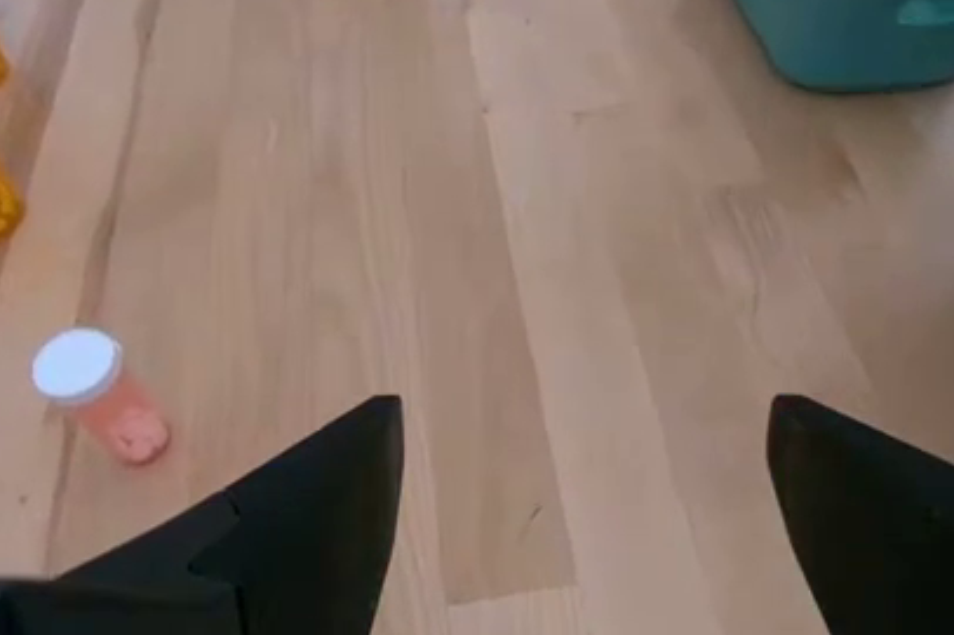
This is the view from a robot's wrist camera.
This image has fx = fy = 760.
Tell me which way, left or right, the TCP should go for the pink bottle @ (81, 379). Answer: left
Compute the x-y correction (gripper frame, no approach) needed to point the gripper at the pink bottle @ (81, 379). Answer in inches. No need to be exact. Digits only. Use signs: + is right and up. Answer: [-6, -2]
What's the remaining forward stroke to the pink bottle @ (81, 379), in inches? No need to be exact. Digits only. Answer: 5
